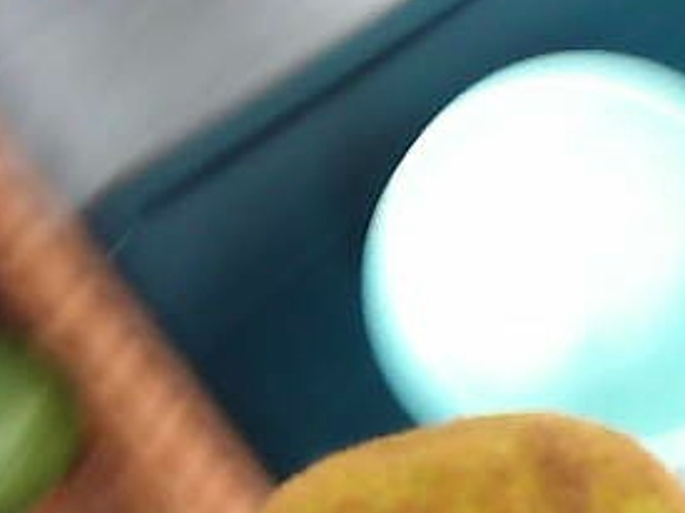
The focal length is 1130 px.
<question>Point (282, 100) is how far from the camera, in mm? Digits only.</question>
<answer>392</answer>
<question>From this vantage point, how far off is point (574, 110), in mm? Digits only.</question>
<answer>350</answer>
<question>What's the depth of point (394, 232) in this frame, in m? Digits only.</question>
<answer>0.341</answer>
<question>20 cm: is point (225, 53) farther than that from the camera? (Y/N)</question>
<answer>Y</answer>
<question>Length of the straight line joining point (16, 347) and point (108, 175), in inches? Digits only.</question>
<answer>3.2</answer>
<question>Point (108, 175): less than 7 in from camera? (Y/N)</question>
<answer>N</answer>
